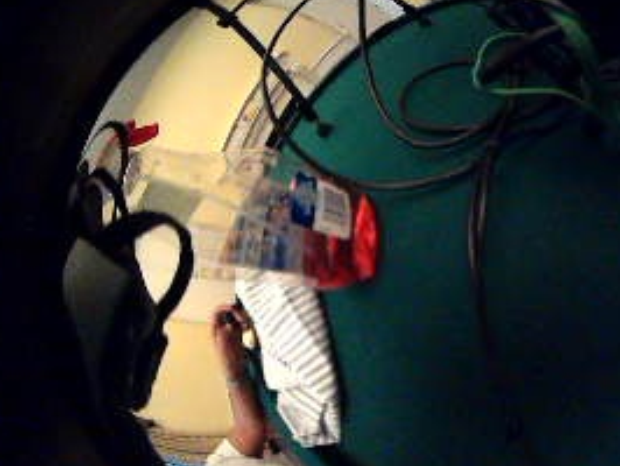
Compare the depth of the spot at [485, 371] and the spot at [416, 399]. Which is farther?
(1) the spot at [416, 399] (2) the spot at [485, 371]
(1)
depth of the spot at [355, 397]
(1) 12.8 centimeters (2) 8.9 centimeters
(1)
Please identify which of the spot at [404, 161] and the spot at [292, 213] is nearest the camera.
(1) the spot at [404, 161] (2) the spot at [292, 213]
(2)
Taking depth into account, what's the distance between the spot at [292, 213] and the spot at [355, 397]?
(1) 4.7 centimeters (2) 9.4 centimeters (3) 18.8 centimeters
(3)
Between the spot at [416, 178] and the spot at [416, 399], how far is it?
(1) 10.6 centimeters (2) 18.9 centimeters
(2)
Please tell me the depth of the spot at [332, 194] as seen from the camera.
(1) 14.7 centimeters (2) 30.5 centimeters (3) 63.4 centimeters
(1)
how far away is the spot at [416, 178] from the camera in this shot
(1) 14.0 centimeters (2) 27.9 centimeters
(1)
